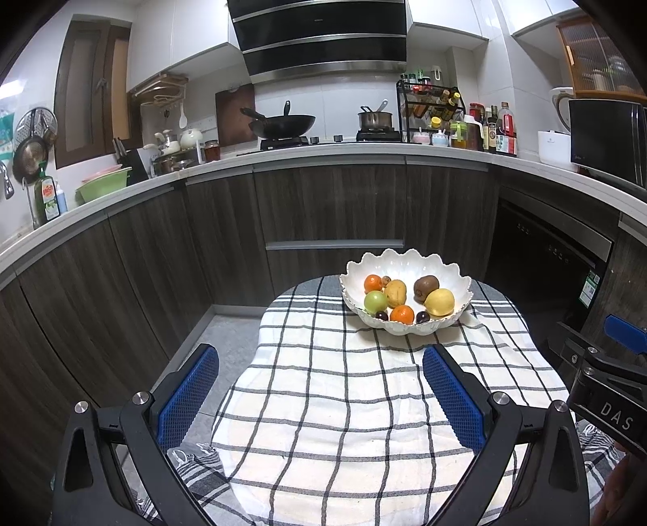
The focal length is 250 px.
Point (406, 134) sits 43.2 inches from the camera.
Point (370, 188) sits 34.9 inches from the camera.
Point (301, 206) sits 37.7 inches from the camera.
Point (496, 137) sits 29.3 inches from the camera.
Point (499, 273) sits 32.4 inches from the camera.
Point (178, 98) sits 43.6 inches from the camera.
